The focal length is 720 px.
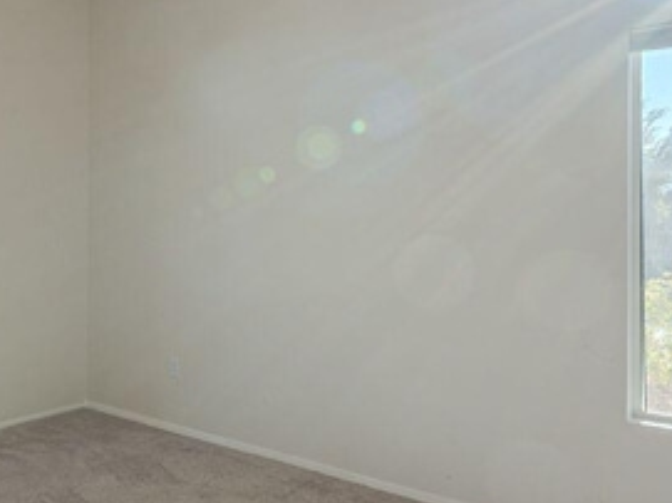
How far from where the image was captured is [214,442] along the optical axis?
13.8 ft

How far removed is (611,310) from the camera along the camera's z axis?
10.5ft

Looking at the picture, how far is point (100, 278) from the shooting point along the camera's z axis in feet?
15.5

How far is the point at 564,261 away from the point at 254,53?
1938mm

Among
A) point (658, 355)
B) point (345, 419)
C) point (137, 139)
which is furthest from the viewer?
point (137, 139)

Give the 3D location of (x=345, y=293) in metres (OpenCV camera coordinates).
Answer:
(0.02, 0.21, 3.80)

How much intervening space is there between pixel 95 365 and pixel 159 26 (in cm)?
233

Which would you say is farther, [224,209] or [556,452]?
[224,209]

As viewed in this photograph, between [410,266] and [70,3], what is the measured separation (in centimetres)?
289

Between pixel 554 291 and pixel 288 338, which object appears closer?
pixel 554 291

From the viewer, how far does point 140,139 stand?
449 centimetres

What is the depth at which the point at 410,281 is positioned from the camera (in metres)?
3.62

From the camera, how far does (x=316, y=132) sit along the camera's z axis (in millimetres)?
3849

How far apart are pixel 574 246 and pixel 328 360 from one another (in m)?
1.31

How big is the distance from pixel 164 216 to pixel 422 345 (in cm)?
179

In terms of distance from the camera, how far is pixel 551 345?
3324 mm

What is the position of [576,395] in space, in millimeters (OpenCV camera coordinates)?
(928, 579, 3283)

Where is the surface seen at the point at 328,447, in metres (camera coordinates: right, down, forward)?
(-0.07, 1.01, 3.88)

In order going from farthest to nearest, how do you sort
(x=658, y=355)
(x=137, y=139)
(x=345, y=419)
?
(x=137, y=139), (x=345, y=419), (x=658, y=355)

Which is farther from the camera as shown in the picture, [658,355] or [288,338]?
[288,338]

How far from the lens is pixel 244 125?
4.07 meters

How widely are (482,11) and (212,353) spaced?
2.33 metres

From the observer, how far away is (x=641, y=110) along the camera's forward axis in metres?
3.18
